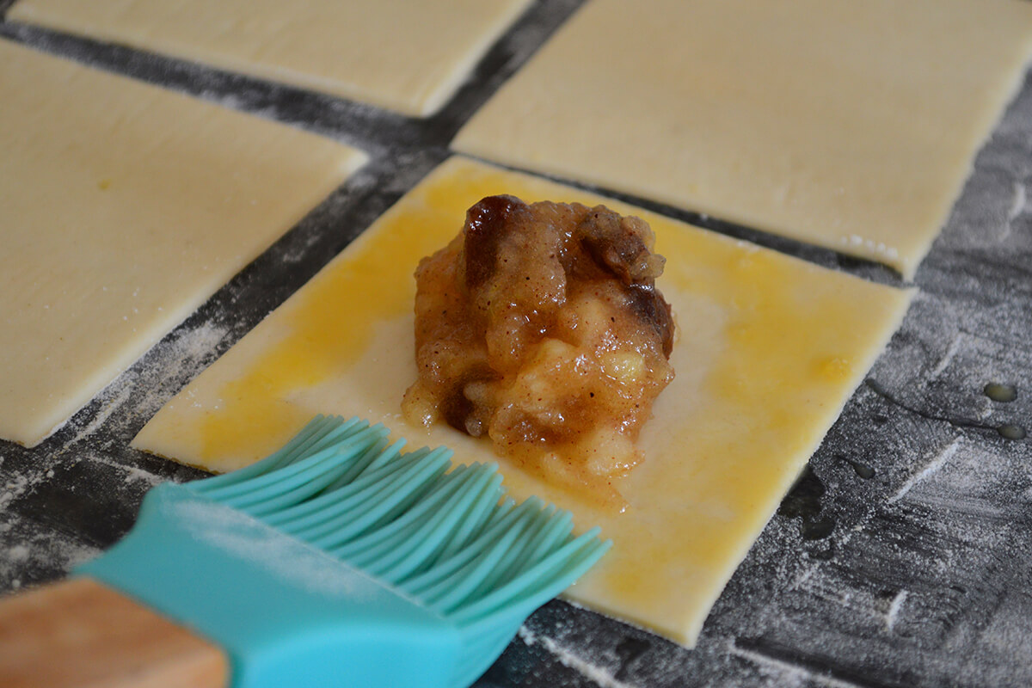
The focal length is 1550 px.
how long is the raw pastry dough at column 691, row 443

10.0 cm.

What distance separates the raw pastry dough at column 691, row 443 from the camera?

23.5 cm.

